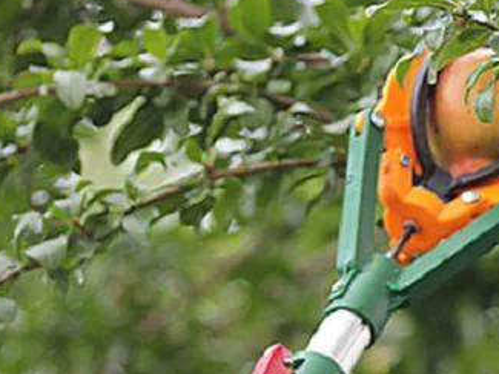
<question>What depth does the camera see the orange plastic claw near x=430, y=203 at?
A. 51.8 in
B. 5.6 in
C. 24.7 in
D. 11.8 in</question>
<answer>A.</answer>
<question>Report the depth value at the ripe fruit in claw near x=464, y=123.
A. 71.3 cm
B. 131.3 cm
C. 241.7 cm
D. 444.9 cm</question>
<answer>B.</answer>
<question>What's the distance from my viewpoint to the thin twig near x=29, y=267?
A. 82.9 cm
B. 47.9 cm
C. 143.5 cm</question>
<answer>C.</answer>
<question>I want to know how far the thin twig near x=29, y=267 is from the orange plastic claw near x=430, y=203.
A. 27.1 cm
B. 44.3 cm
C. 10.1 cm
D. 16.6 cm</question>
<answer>A.</answer>
